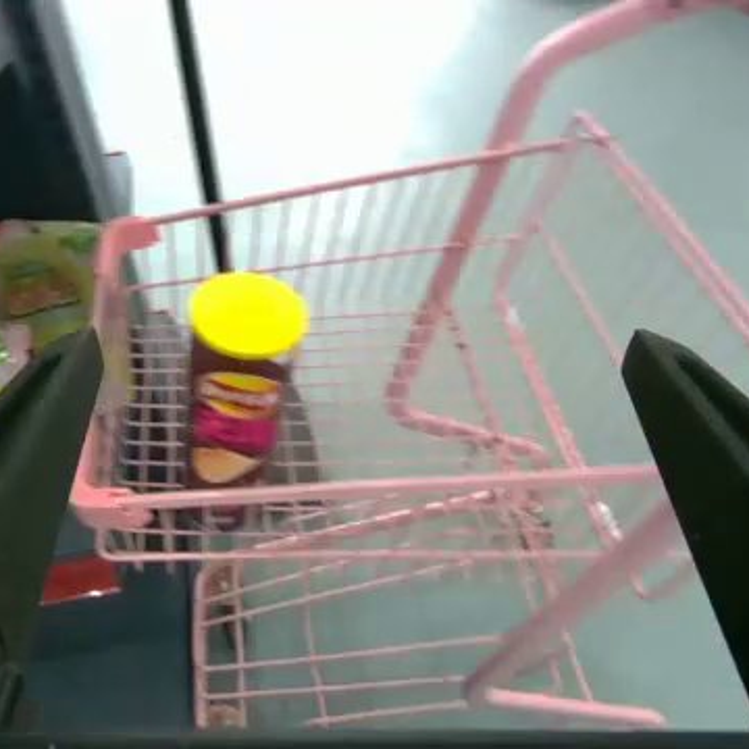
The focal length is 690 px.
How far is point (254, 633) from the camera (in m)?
1.050
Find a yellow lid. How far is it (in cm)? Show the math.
Location: (248, 311)
Edge pixels: (190, 316), (306, 316)
Apparent size = 306 − 190 = 116 px
True size ≈ 6.8 cm
Distance = focal length × true size ÷ apparent size = 690 × 6.8 ÷ 116 = 40.4 cm
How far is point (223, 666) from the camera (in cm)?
94.8
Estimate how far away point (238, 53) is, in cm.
249.7
